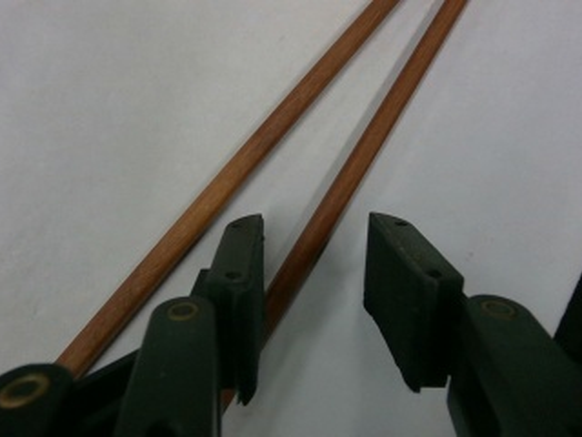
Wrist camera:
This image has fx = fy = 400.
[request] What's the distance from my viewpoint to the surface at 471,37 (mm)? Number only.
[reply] 121
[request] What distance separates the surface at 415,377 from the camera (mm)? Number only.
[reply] 76
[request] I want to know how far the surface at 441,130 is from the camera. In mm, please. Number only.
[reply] 120
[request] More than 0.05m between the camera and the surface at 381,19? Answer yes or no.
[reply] Yes
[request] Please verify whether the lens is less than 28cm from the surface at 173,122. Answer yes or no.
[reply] Yes
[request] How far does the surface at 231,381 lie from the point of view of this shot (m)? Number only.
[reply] 0.073
